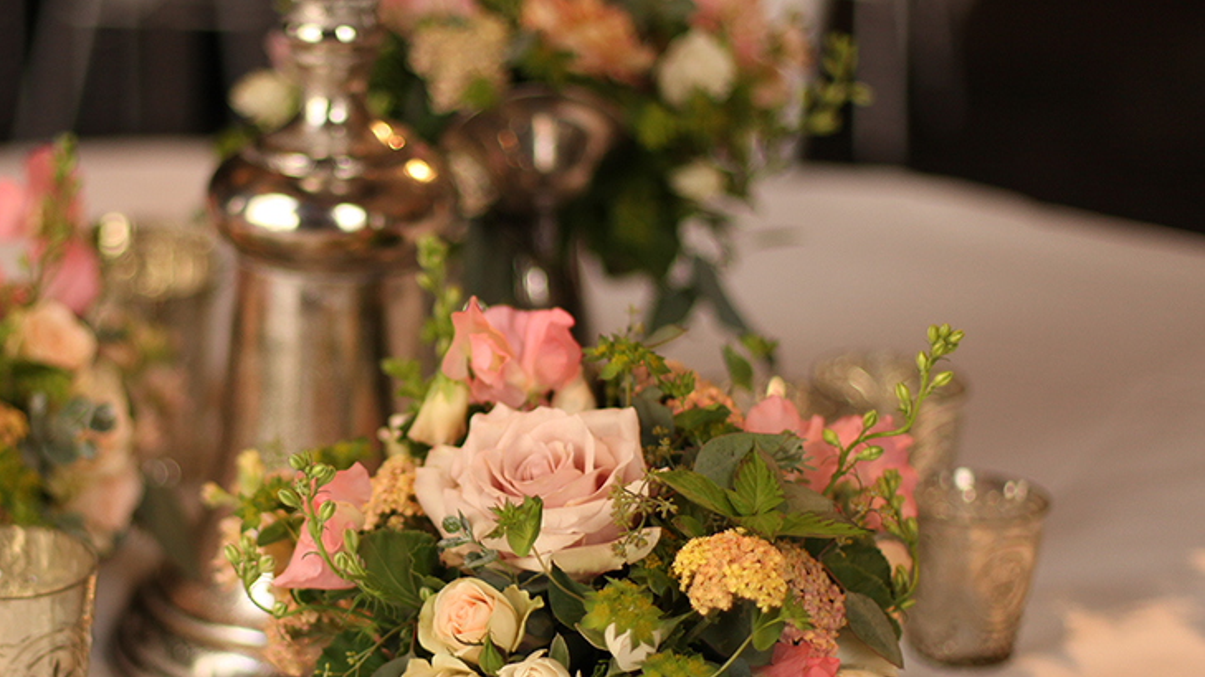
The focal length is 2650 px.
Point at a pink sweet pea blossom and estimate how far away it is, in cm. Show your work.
Position in the image: (511, 354)
Edges: (445, 352), (579, 354)
Span in pixels = √((579 − 445)² + (354 − 352)²) = 134 px
Real span ≈ 4.6 cm
Depth = focal length × real span / span in pixels = 2650 × 4.6 / 134 = 91.0 cm
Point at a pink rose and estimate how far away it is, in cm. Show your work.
Position in the image: (546, 474)
Edges: (417, 476), (635, 486)
Span in pixels = √((635 − 417)² + (486 − 476)²) = 218 px
Real span ≈ 7.1 cm
Depth = focal length × real span / span in pixels = 2650 × 7.1 / 218 = 86.3 cm
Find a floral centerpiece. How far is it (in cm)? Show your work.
Position in the image: (595, 580)
Edges: (238, 575), (908, 591)
Span in pixels = √((908 − 238)² + (591 − 575)²) = 670 px
Real span ≈ 22.0 cm
Depth = focal length × real span / span in pixels = 2650 × 22.0 / 670 = 87.0 cm
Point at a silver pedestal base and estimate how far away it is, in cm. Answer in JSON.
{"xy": [205, 667], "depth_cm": 104.6}
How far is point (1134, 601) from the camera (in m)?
1.135
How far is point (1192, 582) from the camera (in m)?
1.150
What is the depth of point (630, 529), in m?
0.865
